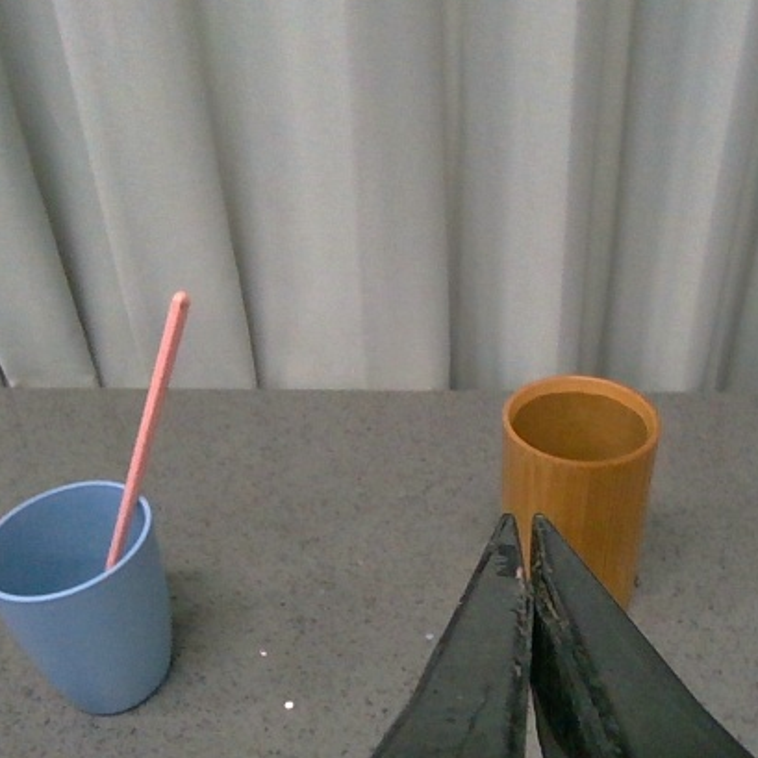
1. Give the along-axis distance from the fingertip plane to the slim pink chopstick at (176, 315). Measure in centimetres. Answer in a sentence.
Depth-wise, along the approach, the slim pink chopstick at (176, 315) lies in front of the fingers by 18.7 centimeters.
2. How far left or right of the fingertips is the slim pink chopstick at (176, 315), in centimetres? Answer in a sentence.
Centering the tool tip on the slim pink chopstick at (176, 315) calls for a sideways translation of 11.4 centimeters to the left.
